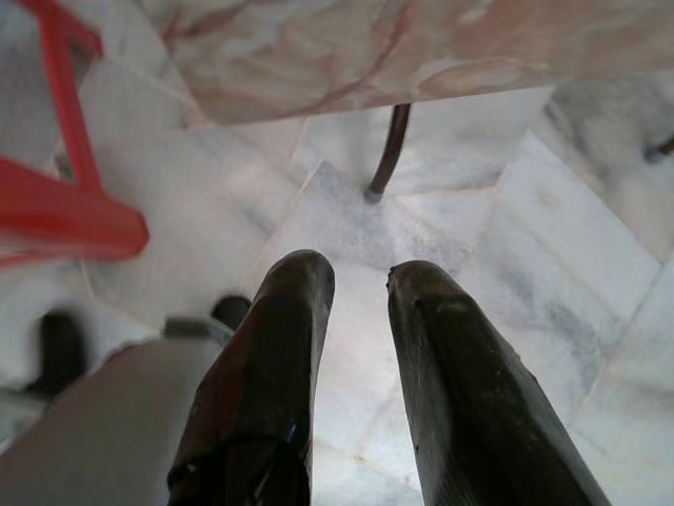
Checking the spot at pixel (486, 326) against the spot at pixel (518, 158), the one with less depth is the spot at pixel (486, 326).
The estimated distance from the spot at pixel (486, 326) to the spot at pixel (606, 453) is 84.7 cm.
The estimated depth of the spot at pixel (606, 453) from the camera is 71.5 cm.
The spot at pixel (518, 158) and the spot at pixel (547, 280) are 20.2 cm apart.
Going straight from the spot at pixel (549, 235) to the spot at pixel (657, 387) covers 33.2 cm.
